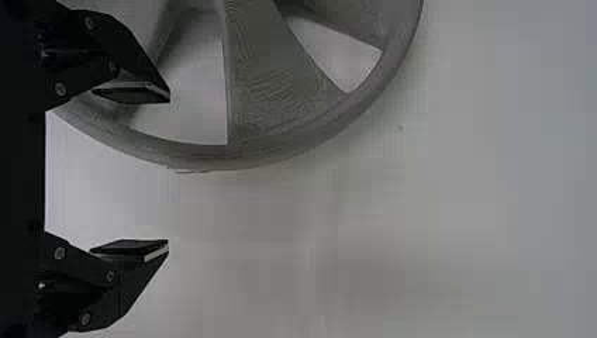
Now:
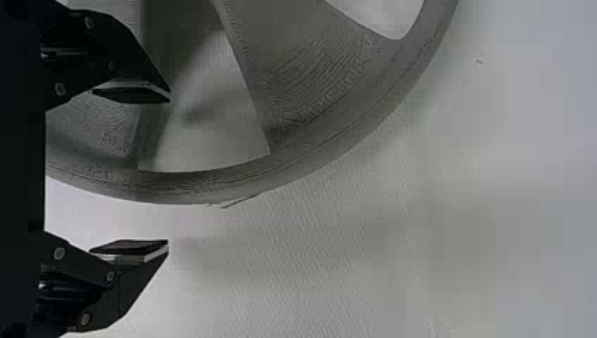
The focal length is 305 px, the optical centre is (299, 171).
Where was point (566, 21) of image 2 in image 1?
[463, 121]
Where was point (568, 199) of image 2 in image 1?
[428, 243]
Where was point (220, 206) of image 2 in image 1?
[175, 171]
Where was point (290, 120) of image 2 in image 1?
[249, 124]
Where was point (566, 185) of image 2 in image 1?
[430, 233]
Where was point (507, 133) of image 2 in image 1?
[402, 184]
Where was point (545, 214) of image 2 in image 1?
[410, 250]
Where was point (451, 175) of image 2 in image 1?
[354, 202]
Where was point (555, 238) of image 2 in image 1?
[411, 268]
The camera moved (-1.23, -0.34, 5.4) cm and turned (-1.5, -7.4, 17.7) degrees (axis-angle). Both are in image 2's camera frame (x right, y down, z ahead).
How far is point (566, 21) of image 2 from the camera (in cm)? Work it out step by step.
In image 1: (463, 121)
Lens distortion: small
Corrected for the turn = (463, 121) rotated by (1.5, 7.4, -17.7) degrees = (491, 50)
Disparity in x = 491 - 566 = -75 px
Pixels from centre = 491 - 299 = 192 px
Depth = (focal length * move right - pixels from centre * move ahead) / disparity = (305 * (-1.23) - 192 * 5.4) / (-75) = (-375.15 - 1036.8) / (-75) = -1411.95 / (-75) = 18.8 cm
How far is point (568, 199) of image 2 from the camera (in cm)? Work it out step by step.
In image 1: (428, 243)
Lens distortion: small
Corrected for the turn = (428, 243) rotated by (1.5, 7.4, -17.7) degrees = (492, 188)
Disparity in x = 492 - 568 = -76 px
Pixels from centre = 492 - 299 = 193 px
Depth = (focal length * move right - pixels from centre * move ahead) / disparity = (305 * (-1.23) - 193 * 5.4) / (-76) = (-375.15 - 1042.2) / (-76) = -1417.35 / (-76) = 18.6 cm
